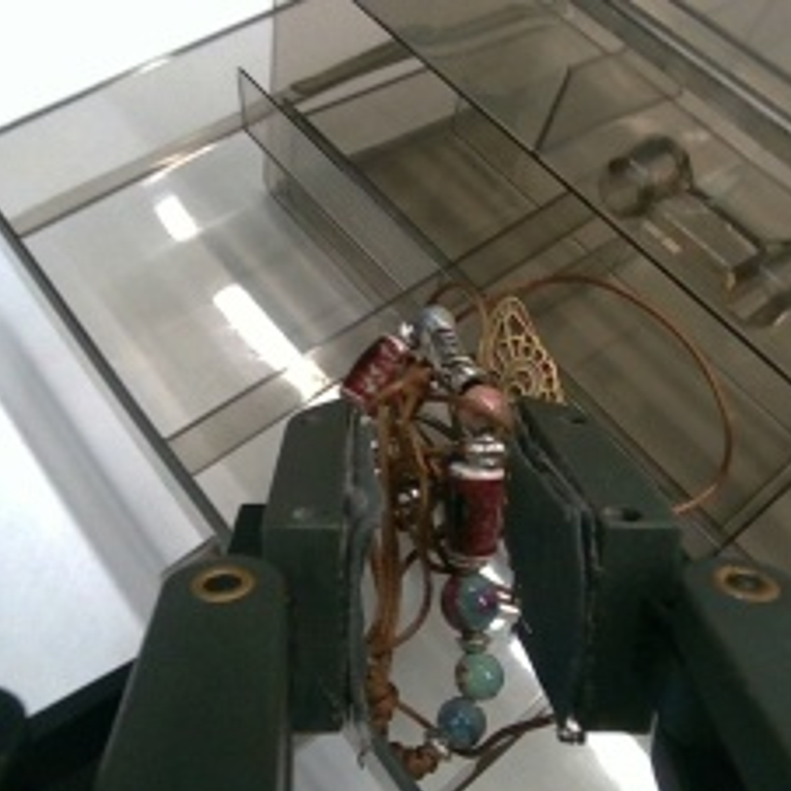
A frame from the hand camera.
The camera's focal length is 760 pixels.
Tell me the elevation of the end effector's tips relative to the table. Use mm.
about 65 mm
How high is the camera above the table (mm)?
about 163 mm
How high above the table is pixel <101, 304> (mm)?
about 0 mm
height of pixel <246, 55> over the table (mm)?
about 54 mm
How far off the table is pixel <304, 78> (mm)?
about 43 mm
